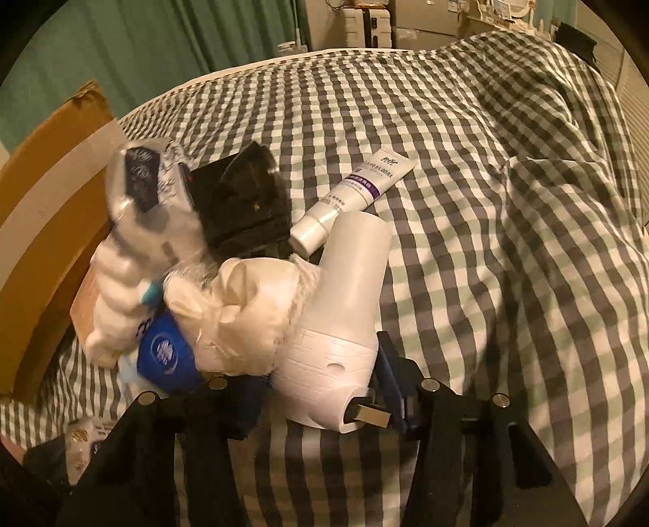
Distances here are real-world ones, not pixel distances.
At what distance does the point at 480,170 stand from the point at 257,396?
20.7 centimetres

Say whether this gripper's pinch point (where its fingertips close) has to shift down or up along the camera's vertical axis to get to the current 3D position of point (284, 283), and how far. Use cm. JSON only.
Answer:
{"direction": "up", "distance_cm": 3.2}

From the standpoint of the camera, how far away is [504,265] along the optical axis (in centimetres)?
12.5

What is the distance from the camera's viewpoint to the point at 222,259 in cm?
12.6

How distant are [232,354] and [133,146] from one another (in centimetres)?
14.6

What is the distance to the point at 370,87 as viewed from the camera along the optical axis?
0.22m

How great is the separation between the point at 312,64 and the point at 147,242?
0.33 m

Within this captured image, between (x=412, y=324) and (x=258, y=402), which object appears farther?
(x=412, y=324)

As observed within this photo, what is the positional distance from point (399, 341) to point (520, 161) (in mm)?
173

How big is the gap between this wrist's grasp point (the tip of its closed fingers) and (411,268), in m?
0.06

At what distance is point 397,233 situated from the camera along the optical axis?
147 mm

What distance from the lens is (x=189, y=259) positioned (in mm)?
112

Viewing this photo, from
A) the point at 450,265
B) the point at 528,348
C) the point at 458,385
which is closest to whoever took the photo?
the point at 528,348

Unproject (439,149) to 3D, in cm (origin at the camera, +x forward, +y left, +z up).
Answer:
(17.3, -9.5, 10.1)

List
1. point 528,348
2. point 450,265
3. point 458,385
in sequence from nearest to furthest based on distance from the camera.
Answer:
point 528,348
point 458,385
point 450,265

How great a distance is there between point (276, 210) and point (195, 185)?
0.180 feet

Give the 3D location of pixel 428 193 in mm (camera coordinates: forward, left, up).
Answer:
(158, -73, 55)

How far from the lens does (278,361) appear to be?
3.52 inches

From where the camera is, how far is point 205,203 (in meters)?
0.12

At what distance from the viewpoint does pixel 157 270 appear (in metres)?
0.10

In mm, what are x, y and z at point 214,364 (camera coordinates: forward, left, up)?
(92, 46, -39)

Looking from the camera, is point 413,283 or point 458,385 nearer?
point 458,385

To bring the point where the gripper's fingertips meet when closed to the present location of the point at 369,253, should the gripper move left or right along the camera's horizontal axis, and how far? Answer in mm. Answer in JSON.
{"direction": "right", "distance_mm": 20}

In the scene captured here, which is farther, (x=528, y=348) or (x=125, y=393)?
(x=125, y=393)

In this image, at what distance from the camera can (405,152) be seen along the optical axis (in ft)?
0.58

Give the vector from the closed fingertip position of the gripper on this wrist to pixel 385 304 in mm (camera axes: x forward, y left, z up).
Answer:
(0, -31, 19)

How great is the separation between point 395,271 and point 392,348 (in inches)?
1.95
